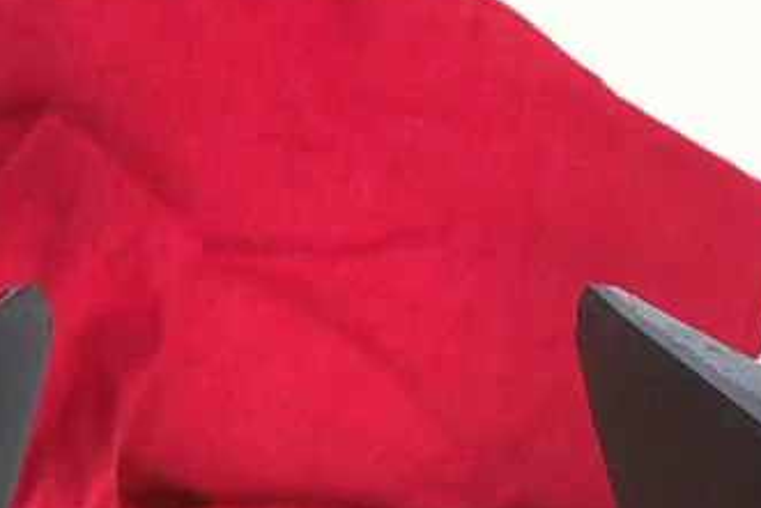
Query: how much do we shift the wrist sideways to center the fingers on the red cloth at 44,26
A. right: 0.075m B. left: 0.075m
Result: B.
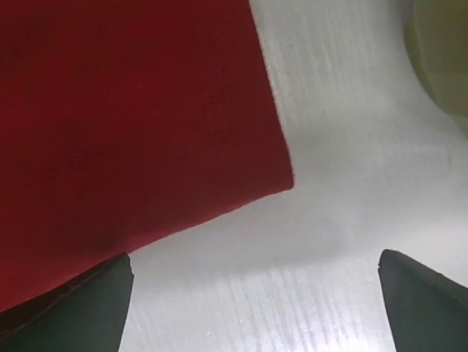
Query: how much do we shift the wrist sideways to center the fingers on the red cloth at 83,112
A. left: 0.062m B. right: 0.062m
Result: A.
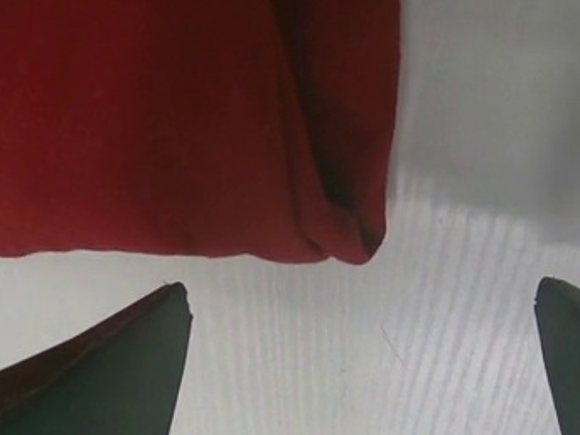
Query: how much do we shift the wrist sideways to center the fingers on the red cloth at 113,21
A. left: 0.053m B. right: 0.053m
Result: A.
